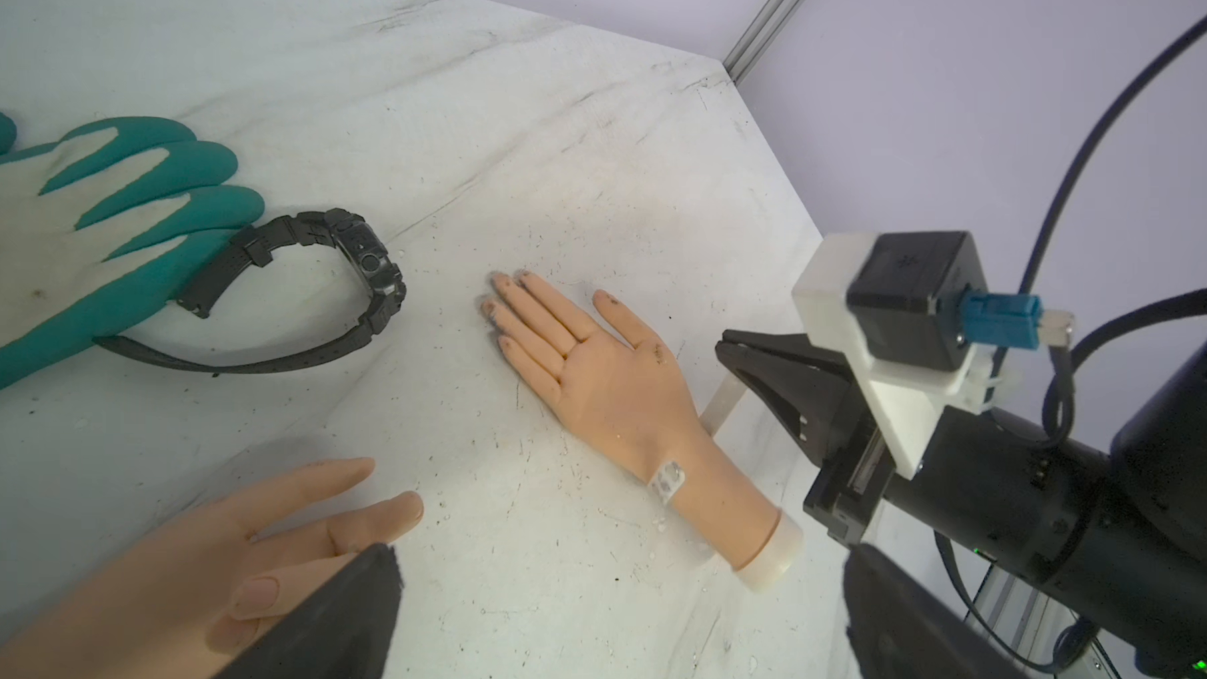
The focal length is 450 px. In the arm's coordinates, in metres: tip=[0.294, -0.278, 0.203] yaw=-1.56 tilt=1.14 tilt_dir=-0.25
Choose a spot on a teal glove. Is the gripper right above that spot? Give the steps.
Teal glove: at (100, 233)
Where the gripper would land: (445, 615)
Offset right in the image ≈ -0.190 m
Offset up in the image ≈ 0.136 m
Image right, in the arm's axes = (cos(yaw), sin(yaw)) = (cos(-1.56), sin(-1.56)) = (0.011, -1.000)
Image up, in the arm's axes = (-sin(yaw), cos(yaw)) = (1.000, 0.011)
Move = offset right * image right + offset up * image up = -0.190 * (0.011, -1.000) + 0.136 * (1.000, 0.011) = (0.134, 0.191) m
Target = tip + move = (0.294, -0.278) + (0.134, 0.191) = (0.428, -0.087) m
Length of the move = sqrt(0.134^2 + 0.191^2) = 0.233 m
Lined up (within 0.02 m)? 0.233 >= 0.02, so no
